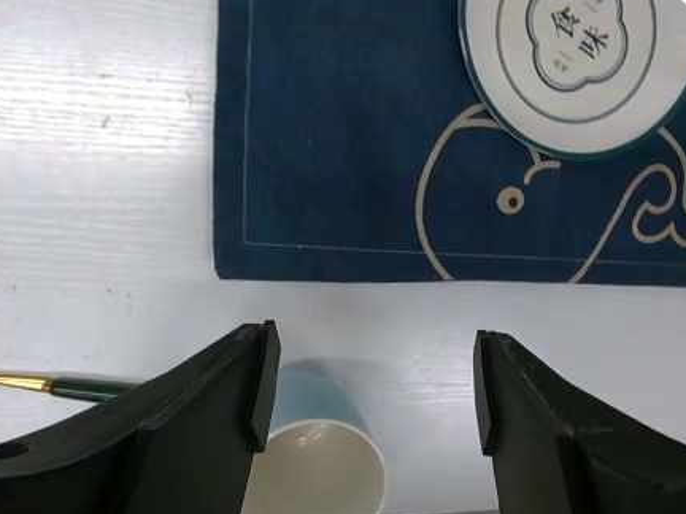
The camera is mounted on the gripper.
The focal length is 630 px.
Check whether the plate at (585, 19) sits less than 0.14 metres away from the jaw tips. True or false?
Answer: false
